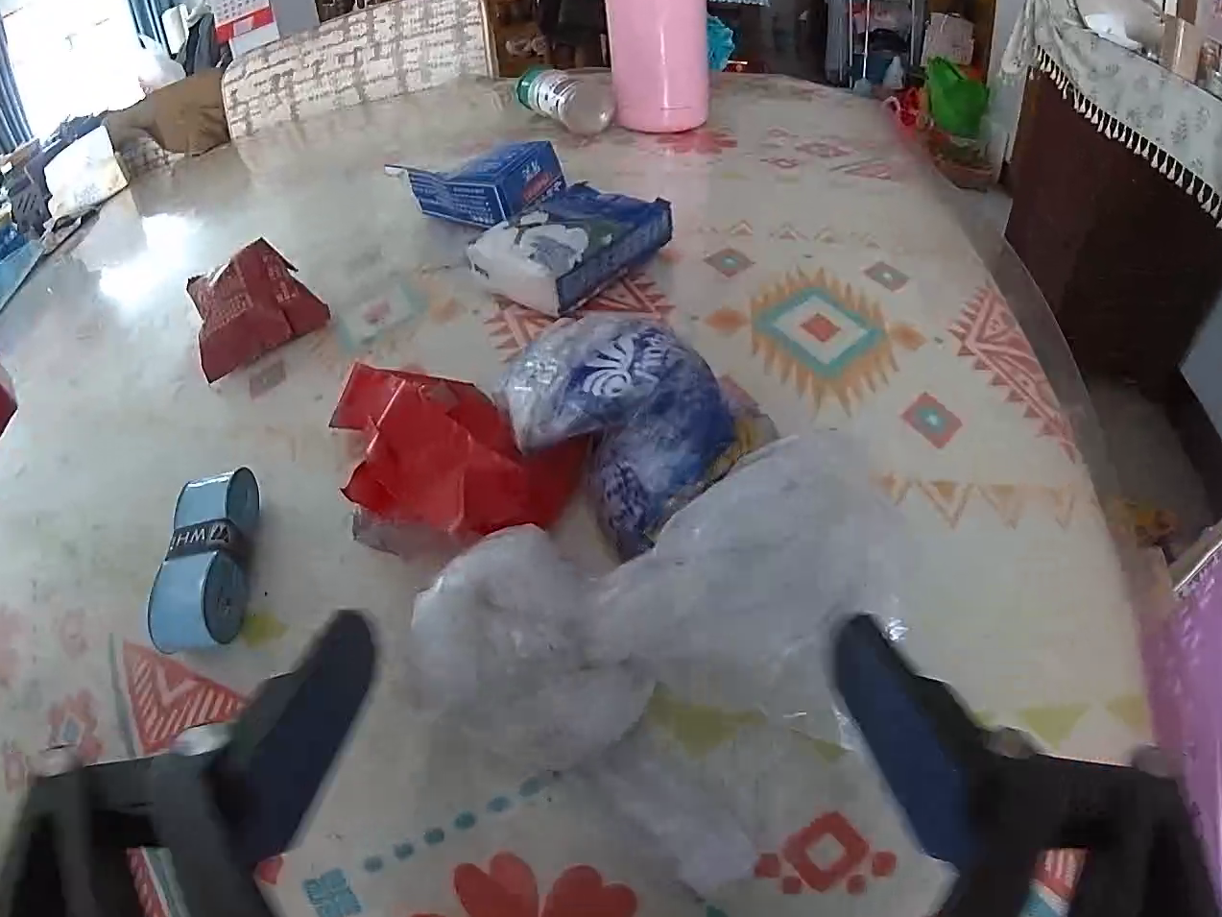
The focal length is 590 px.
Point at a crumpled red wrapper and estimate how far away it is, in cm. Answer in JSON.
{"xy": [443, 449], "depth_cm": 15.8}
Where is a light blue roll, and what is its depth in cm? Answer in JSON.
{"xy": [204, 567], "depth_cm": 13.6}
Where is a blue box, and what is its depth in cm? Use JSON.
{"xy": [484, 182], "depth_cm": 25.7}
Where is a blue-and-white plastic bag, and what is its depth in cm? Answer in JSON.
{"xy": [643, 411], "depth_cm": 14.4}
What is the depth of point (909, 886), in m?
0.088
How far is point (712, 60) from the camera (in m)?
1.993
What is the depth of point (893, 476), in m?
0.161
